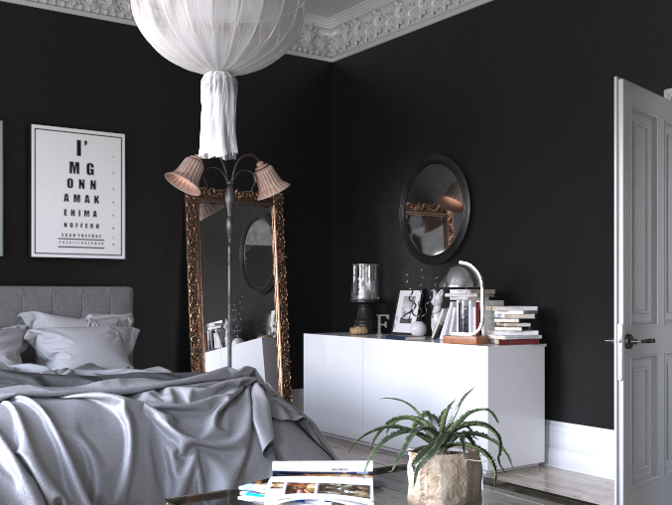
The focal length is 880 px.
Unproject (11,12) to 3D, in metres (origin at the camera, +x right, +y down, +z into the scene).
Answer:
(-2.55, -1.88, 7.16)

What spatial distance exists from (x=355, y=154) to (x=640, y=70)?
3279 mm

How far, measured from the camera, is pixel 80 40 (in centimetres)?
745

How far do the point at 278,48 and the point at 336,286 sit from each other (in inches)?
189

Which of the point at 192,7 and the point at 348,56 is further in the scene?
the point at 348,56

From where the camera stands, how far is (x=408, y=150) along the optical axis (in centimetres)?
775

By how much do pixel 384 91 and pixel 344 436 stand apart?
10.2 ft

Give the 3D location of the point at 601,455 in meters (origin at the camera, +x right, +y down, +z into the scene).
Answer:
(1.80, 1.38, 5.83)

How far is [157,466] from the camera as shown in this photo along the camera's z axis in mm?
4701

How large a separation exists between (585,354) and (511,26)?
2.55 meters

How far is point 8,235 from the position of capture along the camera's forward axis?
7068mm

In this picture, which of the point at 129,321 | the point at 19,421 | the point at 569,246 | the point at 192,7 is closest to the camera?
the point at 192,7

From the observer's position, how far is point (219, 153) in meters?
3.97

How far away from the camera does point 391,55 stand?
7.99 metres

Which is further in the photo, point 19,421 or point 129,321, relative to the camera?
point 129,321

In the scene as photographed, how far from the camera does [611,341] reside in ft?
15.1

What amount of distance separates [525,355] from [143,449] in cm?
275

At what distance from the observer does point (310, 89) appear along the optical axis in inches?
341

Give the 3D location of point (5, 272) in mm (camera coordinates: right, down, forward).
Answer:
(-2583, 164, 7039)

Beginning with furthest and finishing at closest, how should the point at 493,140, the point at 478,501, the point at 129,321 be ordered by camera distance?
the point at 129,321 → the point at 493,140 → the point at 478,501

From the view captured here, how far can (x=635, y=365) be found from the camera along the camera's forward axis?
15.3 feet

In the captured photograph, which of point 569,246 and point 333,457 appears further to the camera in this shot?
point 569,246

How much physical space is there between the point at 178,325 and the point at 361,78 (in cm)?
286
